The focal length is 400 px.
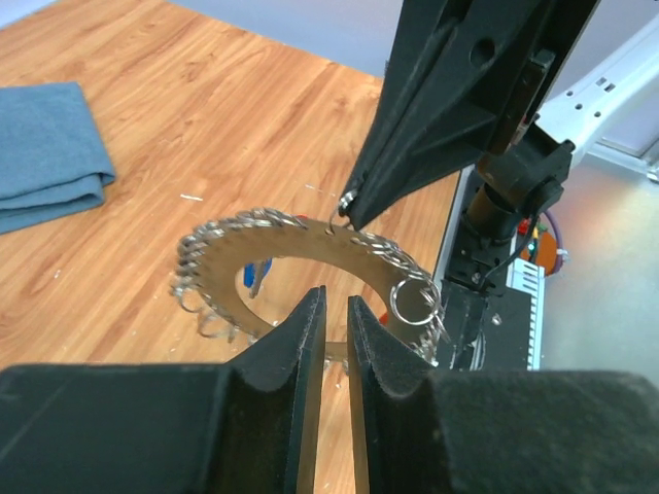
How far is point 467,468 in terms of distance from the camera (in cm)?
3.0

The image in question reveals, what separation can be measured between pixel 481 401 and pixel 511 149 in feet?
1.37

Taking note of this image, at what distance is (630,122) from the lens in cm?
64.4

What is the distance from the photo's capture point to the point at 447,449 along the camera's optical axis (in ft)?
0.11

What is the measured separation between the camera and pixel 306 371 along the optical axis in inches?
3.49

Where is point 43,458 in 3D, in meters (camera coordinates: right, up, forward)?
(-0.022, -0.016, 0.030)

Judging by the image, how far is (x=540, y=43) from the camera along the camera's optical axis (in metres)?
0.16

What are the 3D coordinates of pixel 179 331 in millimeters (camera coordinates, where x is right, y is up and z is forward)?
(-147, -76, 377)

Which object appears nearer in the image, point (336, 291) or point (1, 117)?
point (336, 291)

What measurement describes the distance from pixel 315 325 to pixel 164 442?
0.08 m

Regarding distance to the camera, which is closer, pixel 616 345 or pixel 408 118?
pixel 408 118

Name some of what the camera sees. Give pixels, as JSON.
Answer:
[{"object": "flat metal band", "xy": [309, 238]}, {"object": "blue-tagged key", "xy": [257, 276]}]

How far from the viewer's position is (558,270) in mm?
497

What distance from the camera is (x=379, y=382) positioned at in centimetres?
6.7

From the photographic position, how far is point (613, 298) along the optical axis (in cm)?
48.9

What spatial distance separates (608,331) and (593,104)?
0.26m

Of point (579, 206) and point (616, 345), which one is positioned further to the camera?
point (579, 206)

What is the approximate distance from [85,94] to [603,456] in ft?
2.18
